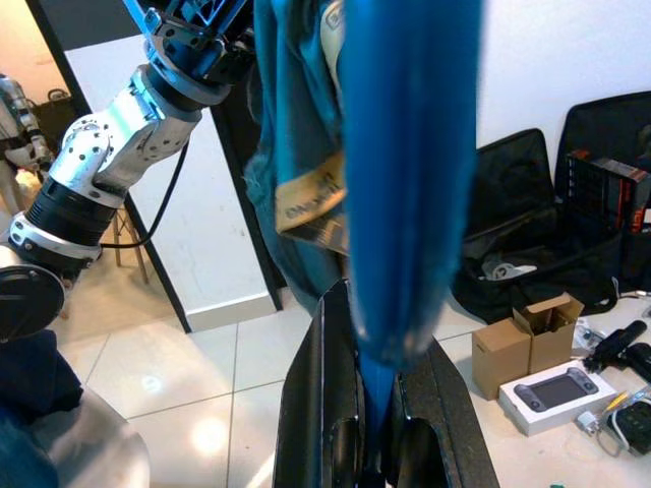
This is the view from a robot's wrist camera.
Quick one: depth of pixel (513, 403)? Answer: 98.3 centimetres
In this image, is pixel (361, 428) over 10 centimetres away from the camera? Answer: no
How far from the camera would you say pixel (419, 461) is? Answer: 6.6 centimetres
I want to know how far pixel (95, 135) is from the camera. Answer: 30.9 centimetres
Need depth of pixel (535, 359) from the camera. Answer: 101.2 centimetres
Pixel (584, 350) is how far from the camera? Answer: 106.2 centimetres
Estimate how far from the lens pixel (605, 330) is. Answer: 112.6 centimetres
